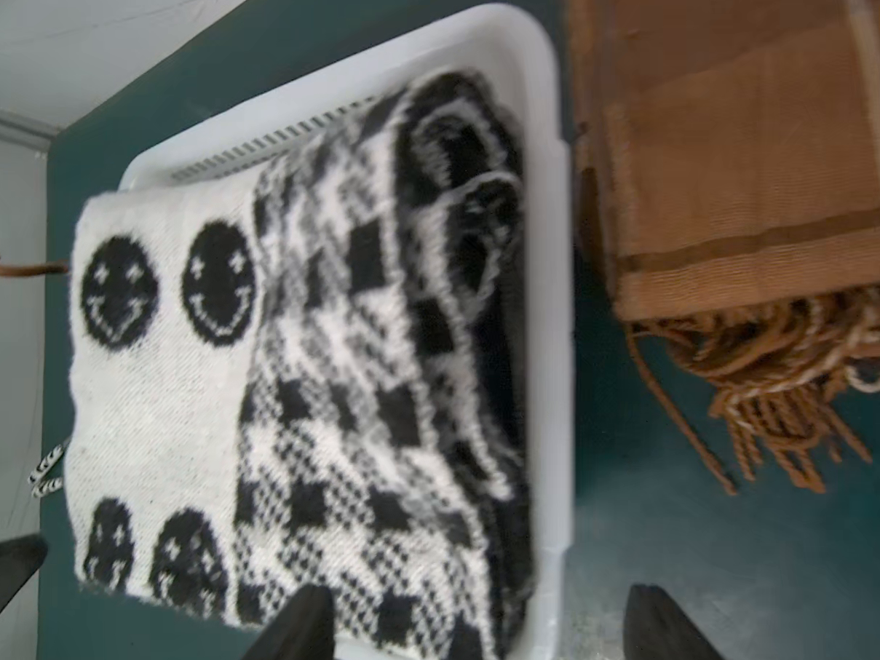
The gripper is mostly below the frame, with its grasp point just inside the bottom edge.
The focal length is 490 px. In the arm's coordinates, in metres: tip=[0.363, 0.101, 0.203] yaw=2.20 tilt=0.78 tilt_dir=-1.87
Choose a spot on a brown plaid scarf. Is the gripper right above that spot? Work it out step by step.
Brown plaid scarf: at (863, 95)
Going straight down, the gripper lands at: (645, 492)
Error right in the picture ≈ 0.096 m
Error up in the picture ≈ 0.156 m
Picture right, in the arm's axes = (cos(yaw), sin(yaw)) = (cos(2.20), sin(2.20)) = (-0.589, 0.808)
Picture up, in the arm's axes = (-sin(yaw), cos(yaw)) = (-0.808, -0.589)
Move = error right × picture right + error up × picture up = 0.096 × (-0.589, 0.808) + 0.156 × (-0.808, -0.589) = (-0.183, -0.014) m
New position = tip + move = (0.363, 0.101) + (-0.183, -0.014) = (0.180, 0.087) m
Length of the move = √((-0.183)² + (-0.014)²) = 0.184 m
Lined up (within 0.02 m)? 0.184 ≥ 0.02, so no
